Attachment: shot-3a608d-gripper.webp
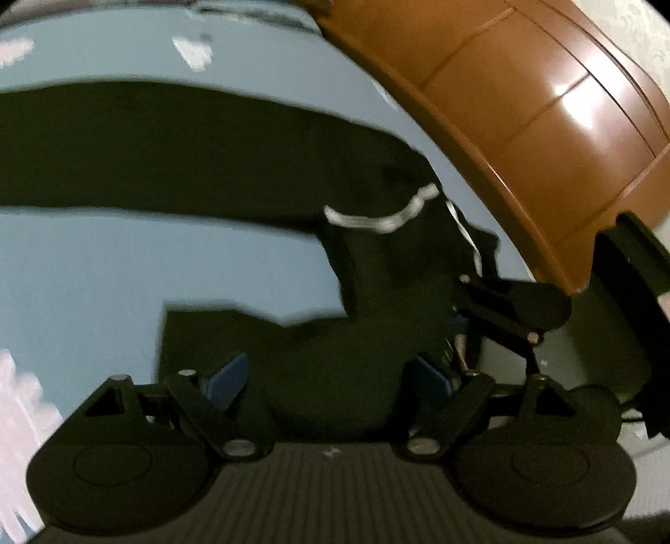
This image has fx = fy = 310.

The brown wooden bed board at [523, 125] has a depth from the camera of 22 inches.
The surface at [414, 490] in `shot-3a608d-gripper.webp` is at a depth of 2 inches.
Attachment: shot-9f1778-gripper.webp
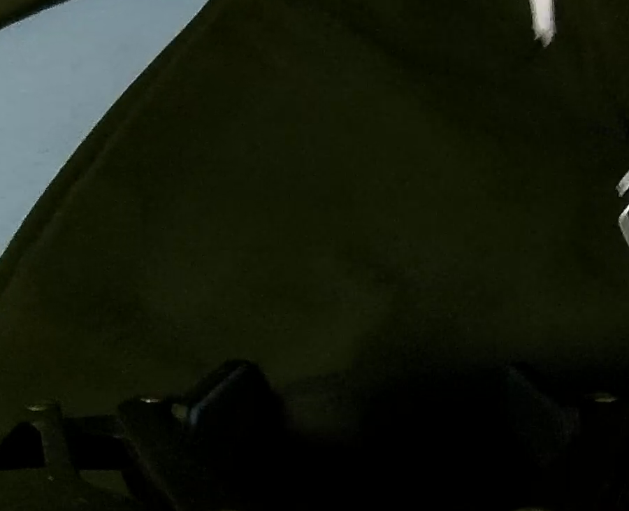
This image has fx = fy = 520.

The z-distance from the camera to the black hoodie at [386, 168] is 6 inches.
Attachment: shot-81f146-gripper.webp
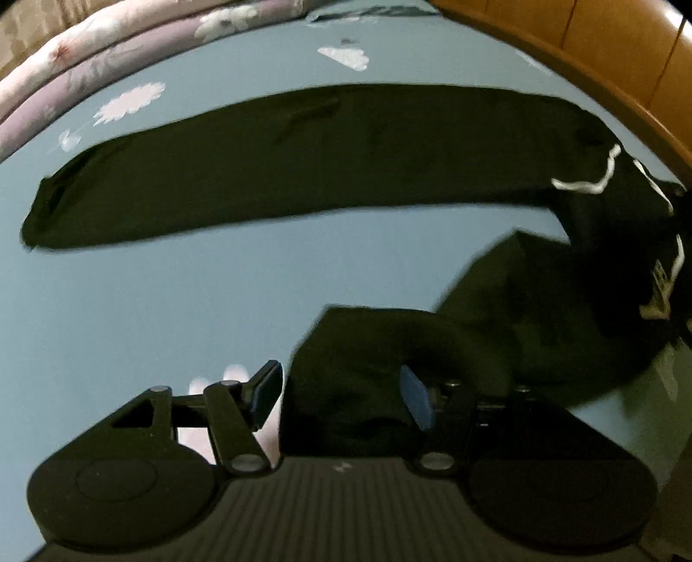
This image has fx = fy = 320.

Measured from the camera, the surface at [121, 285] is 9 inches away.
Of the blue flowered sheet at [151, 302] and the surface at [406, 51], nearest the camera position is the blue flowered sheet at [151, 302].
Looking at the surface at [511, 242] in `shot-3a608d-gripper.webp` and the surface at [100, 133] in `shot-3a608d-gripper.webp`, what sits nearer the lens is the surface at [100, 133] in `shot-3a608d-gripper.webp`.
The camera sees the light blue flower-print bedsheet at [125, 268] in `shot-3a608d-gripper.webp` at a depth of 8 inches.
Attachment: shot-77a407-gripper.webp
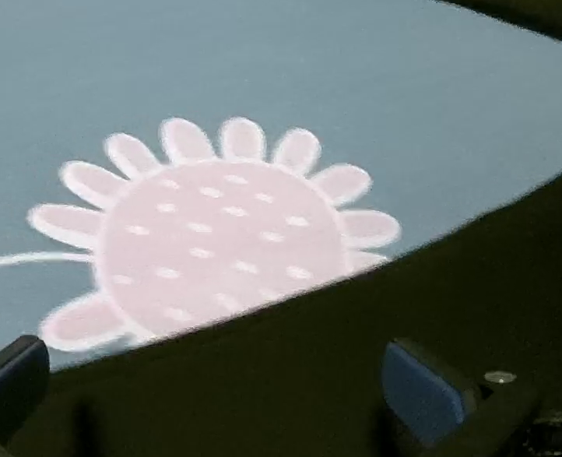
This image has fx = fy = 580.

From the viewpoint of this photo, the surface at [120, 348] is 7 inches away.
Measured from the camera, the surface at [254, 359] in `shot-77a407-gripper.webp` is 8 inches away.
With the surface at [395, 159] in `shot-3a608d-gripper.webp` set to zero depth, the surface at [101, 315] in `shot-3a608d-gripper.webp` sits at -12 inches.
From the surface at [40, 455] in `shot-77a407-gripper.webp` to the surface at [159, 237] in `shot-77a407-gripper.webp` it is 4 inches.
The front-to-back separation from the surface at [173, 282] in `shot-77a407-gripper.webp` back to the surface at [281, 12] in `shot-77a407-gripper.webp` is 3 inches.
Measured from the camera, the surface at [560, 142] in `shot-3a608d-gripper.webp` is 20 inches away.
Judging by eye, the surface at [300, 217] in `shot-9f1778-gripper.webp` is 6 inches from the camera.
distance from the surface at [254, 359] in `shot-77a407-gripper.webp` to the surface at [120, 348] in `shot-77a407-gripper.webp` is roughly 2 inches
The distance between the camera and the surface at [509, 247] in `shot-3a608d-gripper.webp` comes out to 25 inches.
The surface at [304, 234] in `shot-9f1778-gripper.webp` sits 6 inches from the camera.
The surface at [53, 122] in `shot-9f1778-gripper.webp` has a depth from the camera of 7 inches.
